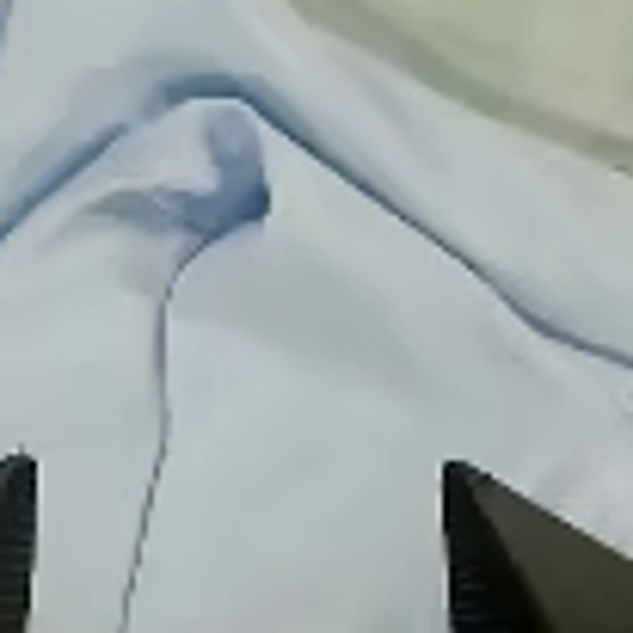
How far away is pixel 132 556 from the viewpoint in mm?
393

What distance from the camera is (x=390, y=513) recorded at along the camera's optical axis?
43.6 cm

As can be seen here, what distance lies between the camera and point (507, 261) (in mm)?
429

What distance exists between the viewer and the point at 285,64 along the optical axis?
1.205 ft

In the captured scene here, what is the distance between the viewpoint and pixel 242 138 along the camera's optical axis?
1.211 ft

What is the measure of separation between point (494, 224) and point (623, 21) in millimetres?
70

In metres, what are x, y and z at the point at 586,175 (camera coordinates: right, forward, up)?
(0.079, 0.435, 0.042)

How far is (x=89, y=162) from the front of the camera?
0.35 m

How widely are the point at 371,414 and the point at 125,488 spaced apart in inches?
3.01

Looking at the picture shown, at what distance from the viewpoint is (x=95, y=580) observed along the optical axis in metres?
0.39

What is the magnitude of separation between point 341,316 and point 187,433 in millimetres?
53

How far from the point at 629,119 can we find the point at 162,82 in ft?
0.51

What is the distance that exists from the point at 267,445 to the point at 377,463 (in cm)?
3.9

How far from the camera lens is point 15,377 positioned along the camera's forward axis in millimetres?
358

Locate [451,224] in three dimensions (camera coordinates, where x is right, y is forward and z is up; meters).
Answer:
(0.038, 0.414, 0.026)

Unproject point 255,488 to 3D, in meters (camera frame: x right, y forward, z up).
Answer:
(-0.017, 0.407, -0.047)

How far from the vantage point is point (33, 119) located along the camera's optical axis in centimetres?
33.8

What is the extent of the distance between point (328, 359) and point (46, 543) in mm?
91
